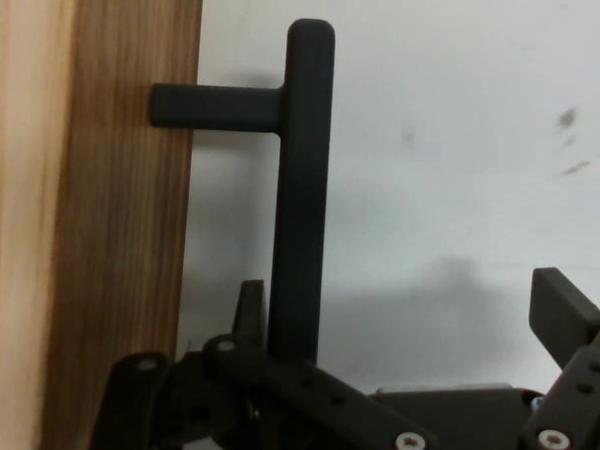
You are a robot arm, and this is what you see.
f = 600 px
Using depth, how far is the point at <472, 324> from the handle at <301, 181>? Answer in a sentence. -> A straight line from the point at <472, 324> to the handle at <301, 181> would be 10.1 cm long.
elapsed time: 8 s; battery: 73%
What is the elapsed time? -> 8 s
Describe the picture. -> A black gripper is close to a black bar handle on a brown wooden surface, with a whitish surface behind that has a few dark marks.
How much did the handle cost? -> Can't tell from the photo.
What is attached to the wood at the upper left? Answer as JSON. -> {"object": "black bar handle"}
